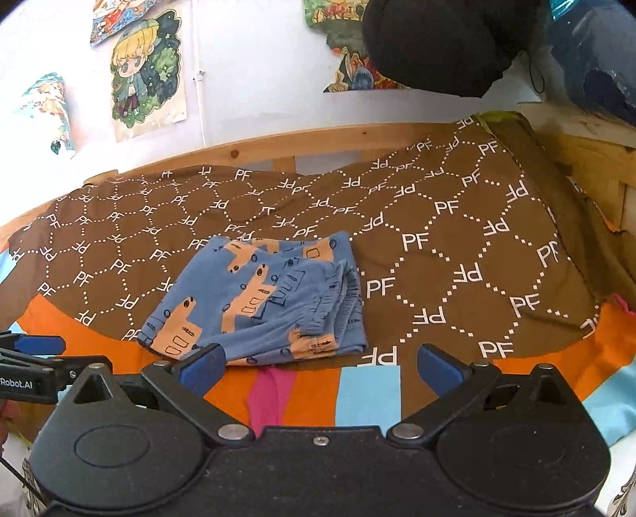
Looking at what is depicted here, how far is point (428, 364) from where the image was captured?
4.69 inches

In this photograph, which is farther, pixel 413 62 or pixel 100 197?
pixel 100 197

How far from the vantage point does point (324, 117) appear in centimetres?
62.1

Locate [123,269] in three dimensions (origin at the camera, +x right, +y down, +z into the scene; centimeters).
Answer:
(-31.9, -0.8, 40.4)

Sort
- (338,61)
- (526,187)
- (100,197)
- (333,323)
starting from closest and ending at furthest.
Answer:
(333,323) < (526,187) < (100,197) < (338,61)

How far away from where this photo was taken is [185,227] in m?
0.51

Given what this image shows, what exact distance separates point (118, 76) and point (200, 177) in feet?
1.58

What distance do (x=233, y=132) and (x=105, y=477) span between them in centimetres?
74.7

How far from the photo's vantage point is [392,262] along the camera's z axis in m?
0.34

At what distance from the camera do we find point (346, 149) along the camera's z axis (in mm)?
593

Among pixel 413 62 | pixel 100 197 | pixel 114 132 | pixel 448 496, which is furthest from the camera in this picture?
pixel 114 132

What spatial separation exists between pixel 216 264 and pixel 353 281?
0.17m

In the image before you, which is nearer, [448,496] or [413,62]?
[448,496]

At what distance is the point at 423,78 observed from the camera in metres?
0.37

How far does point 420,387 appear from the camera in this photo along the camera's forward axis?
0.663 ft

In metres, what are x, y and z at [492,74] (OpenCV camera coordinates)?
(0.253, -0.298, 0.314)

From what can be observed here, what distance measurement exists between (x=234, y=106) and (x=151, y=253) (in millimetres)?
416

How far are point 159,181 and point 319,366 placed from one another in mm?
623

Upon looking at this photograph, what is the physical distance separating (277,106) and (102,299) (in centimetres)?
55.2

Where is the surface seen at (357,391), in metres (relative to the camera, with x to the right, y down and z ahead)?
(0.026, 0.087, 0.210)

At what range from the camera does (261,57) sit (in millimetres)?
561

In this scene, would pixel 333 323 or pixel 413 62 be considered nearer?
pixel 333 323

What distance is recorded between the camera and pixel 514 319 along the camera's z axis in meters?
0.23
